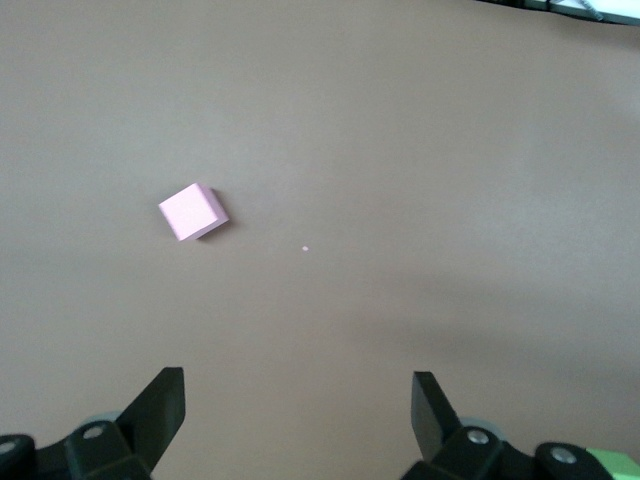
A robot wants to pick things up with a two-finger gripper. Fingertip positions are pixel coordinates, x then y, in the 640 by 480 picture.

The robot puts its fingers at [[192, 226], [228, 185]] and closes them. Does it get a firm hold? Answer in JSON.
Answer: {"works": false, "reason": "finger_hits_object"}

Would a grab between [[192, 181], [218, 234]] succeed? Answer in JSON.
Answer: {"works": true}

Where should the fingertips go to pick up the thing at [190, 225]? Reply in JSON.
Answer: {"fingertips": [[194, 242], [198, 180]]}

